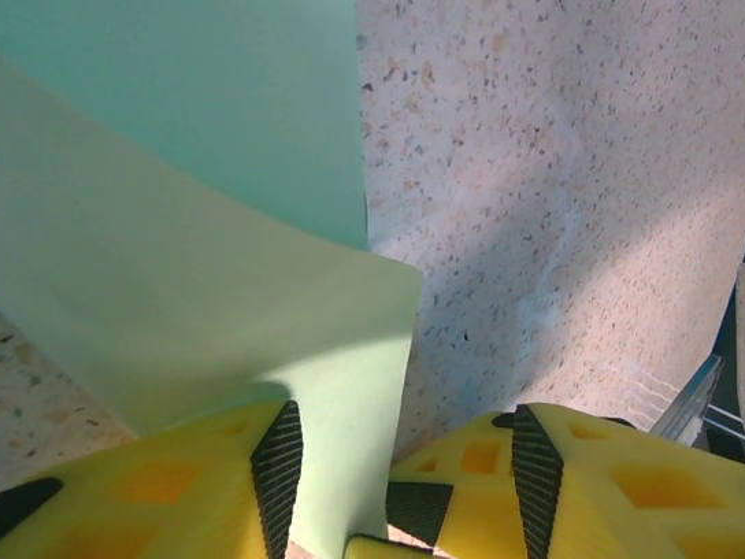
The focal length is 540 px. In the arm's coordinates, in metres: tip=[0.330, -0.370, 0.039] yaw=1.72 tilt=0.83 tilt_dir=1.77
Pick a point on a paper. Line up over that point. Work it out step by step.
Paper: pixel (175, 299)
Going straight down, the gripper lands at: (342, 380)
Error right in the image ≈ -0.027 m
Error up in the image ≈ 0.028 m
Image right, in the arm's axes = (cos(yaw), sin(yaw)) = (cos(1.72), sin(1.72)) = (-0.149, 0.989)
Image up, in the arm's axes = (-sin(yaw), cos(yaw)) = (-0.989, -0.149)
Move = error right × image right + error up × image up = -0.027 × (-0.149, 0.989) + 0.028 × (-0.989, -0.149) = (-0.024, -0.031) m
Target = tip + move = (0.330, -0.370) + (-0.024, -0.031) = (0.306, -0.401) m
Distance to move = √((-0.024)² + (-0.031)²) = 0.039 m
Already lined up (within 0.02 m)? 0.039 ≥ 0.02, so no
